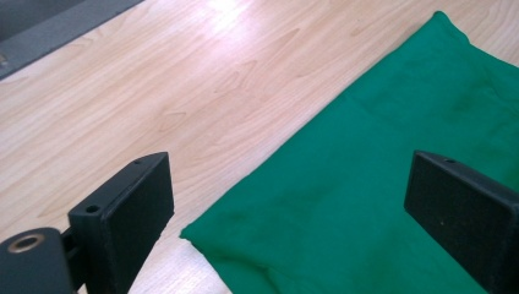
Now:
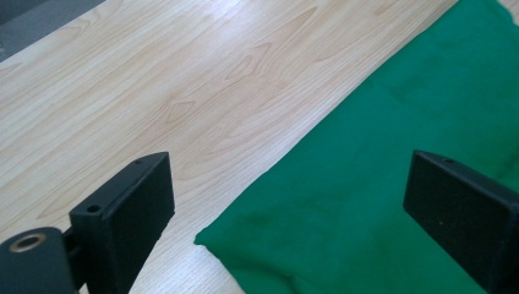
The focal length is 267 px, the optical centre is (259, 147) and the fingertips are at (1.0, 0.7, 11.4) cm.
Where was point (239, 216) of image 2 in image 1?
[220, 213]
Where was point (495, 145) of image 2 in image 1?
[453, 152]
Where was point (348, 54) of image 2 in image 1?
[325, 71]
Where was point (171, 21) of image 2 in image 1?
[167, 40]
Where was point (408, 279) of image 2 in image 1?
[372, 273]
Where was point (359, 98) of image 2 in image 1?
[333, 110]
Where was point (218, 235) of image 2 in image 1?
[201, 231]
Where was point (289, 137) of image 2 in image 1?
[270, 145]
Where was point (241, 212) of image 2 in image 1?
[223, 210]
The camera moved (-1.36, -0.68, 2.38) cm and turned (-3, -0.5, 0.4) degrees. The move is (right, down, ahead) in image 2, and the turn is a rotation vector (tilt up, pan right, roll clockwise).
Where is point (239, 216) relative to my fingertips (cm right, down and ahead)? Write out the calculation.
Same point in image 1: (220, 213)
Lens distortion: small, but the shift is too small to rely on once the turn is undone
Estimated depth ≈ 19.6 cm
Right of the camera = (x − centre x) × depth ÷ focal length = (239 − 259) × 19.6 ÷ 267 = -1.5 cm
Down from the camera = (y − centre y) × depth ÷ focal length = (216 − 147) × 19.6 ÷ 267 = 5.1 cm
From the fingertips = (right, down, depth) − fingertips = (-1.5, 5.1, 19.6) − (1.0, 0.7, 11.4) = (-2.5, 4.4, 8.2) cm
Between the fingers? no
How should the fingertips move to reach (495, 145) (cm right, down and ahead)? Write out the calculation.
Same point in image 1: (453, 152)
Lens distortion: small
Corrected for the turn = (453, 152) rotated by (3, 0.5, -0.4) degrees = (457, 137)
Parallax in x = 457 − 495 = -38 px
Pixels from centre = 457 − 259 = 198 px
Depth = (focal length × move right − pixels from centre × move ahead) ÷ parallax = (267 × (-1.36) − 198 × 2.38) ÷ (-38) = (-363.12 − 471.24) ÷ (-38) = -834.36 ÷ (-38) = 22.0 cm
Right of the camera ≈ 19.7 cm
Down from the camera ≈ -0.2 cm
From the fingertips = (right, down, depth) − fingertips = (19.7, -0.2, 22.0) − (1.0, 0.7, 11.4) = (18.7, -0.9, 10.6) cm
Between the fingers? no
